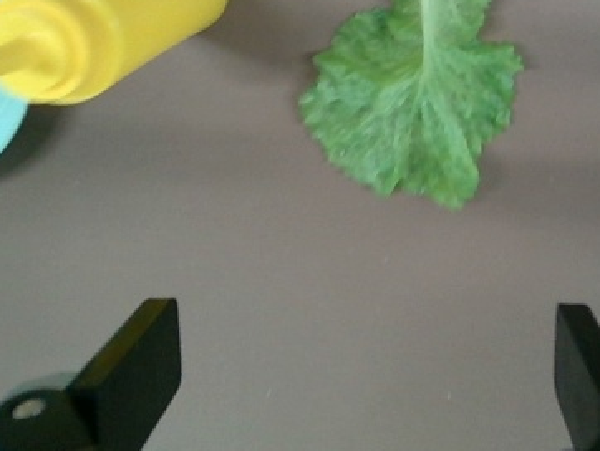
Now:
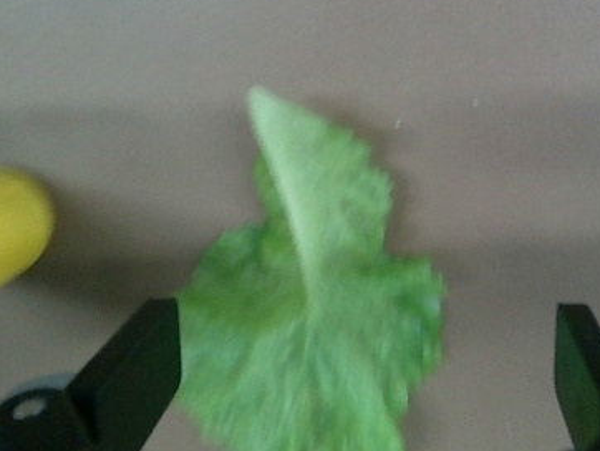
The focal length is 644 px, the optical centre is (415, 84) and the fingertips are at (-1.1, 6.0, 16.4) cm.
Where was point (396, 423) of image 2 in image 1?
[475, 162]
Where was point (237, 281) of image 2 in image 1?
[366, 48]
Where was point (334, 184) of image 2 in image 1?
out of view
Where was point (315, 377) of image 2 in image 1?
[420, 122]
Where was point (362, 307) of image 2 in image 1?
[458, 76]
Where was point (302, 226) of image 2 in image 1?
[428, 4]
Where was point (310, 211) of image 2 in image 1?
out of view
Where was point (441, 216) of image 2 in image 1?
[522, 17]
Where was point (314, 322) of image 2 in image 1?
[424, 80]
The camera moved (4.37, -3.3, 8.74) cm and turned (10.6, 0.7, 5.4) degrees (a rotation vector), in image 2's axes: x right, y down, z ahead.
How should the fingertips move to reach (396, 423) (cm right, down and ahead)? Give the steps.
In image 1: (475, 162)
Lens distortion: small
Corrected for the turn = (475, 162) rotated by (-10.6, -0.7, -5.4) degrees = (482, 281)
Parallax in y = 281 − 423 = -142 px
Pixels from centre = 281 − 84 = 197 px
Depth = (focal length × move down − pixels from centre × move ahead) / parallax = (644 × (-3.3) − 197 × 8.74) / (-142) = (-2125.2 − 1721.78) / (-142) = -3846.98 / (-142) = 27.1 cm
Right of the camera = (x − centre x) × depth / focal length = (396 − 415) × 27.1 / 644 = -0.8 cm
Down from the camera = (y − centre y) × depth / focal length = (423 − 84) × 27.1 / 644 = 14.3 cm
Offset = (right, down, depth) − fingertips = (-0.8, 14.3, 27.1) − (-1.1, 6.0, 16.4) = (0.3, 8.3, 10.7) cm
Between the fingers? no
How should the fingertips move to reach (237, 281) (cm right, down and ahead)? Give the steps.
In image 1: (366, 48)
Lens distortion: small
Corrected for the turn = (366, 48) rotated by (-10.6, -0.7, -5.4) degrees = (360, 173)
Parallax in x = 360 − 237 = 123 px
Pixels from centre = 360 − 415 = -55 px
Depth = (focal length × move right − pixels from centre × move ahead) / parallax = (644 × 4.37 − (-55) × 8.74) / 123 = (2814.28 − (-480.7)) / 123 = 3294.98 / 123 = 26.8 cm
Right of the camera = (x − centre x) × depth / focal length = (237 − 415) × 26.8 / 644 = -7.4 cm
Down from the camera = (y − centre y) × depth / focal length = (281 − 84) × 26.8 / 644 = 8.2 cm
Offset = (right, down, depth) − fingertips = (-7.4, 8.2, 26.8) − (-1.1, 6.0, 16.4) = (-6.3, 2.2, 10.4) cm
Between the fingers? no
